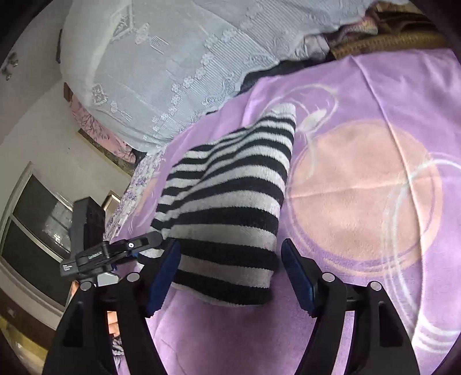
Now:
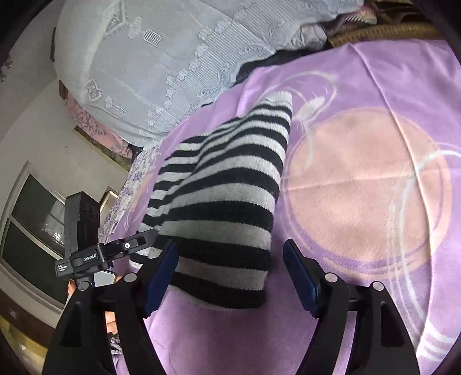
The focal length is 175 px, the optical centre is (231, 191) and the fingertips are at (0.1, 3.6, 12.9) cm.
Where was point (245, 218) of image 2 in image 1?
[254, 222]
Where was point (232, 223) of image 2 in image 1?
[241, 227]
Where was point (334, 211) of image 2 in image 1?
[334, 217]
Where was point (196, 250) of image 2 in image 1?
[207, 251]
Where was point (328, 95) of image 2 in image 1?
[330, 107]
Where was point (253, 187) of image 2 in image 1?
[261, 195]
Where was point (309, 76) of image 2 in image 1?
[311, 89]
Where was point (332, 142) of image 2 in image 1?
[333, 154]
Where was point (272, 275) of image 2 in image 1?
[278, 274]
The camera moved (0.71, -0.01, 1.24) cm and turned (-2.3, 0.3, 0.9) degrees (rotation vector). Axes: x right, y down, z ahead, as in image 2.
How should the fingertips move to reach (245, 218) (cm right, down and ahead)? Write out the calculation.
In image 1: (254, 222)
Lens distortion: small
With the camera's turn undone = (254, 222) rotated by (2.3, -0.3, -0.9) degrees = (253, 214)
Parallax in x = 253 − 245 = 8 px, too small to triangulate
Estimated depth ≈ 11.9 cm
Right of the camera = (x − centre x) × depth / focal length = (245 − 231) × 11.9 / 175 = 1.0 cm
Down from the camera = (y − centre y) × depth / focal length = (218 − 191) × 11.9 / 175 = 1.8 cm
Offset = (right, down, depth) − fingertips = (1.0, 1.8, 11.9) − (0.1, 3.6, 12.9) = (0.9, -1.8, -1.0) cm
If I closed now, would that point be between the fingertips? no
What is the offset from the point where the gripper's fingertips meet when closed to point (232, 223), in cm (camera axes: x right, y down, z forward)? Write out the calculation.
In image 1: (241, 227)
Lens distortion: too large to triangulate
Estimated depth ≈ 12.0 cm
Right of the camera = (x − centre x) × depth / focal length = (232 − 231) × 12.0 / 175 = 0.1 cm
Down from the camera = (y − centre y) × depth / focal length = (223 − 191) × 12.0 / 175 = 2.2 cm
Offset = (right, down, depth) − fingertips = (0.1, 2.2, 12.0) − (0.1, 3.6, 12.9) = (0.0, -1.4, -0.9) cm
If I closed now, would that point be between the fingertips? maybe
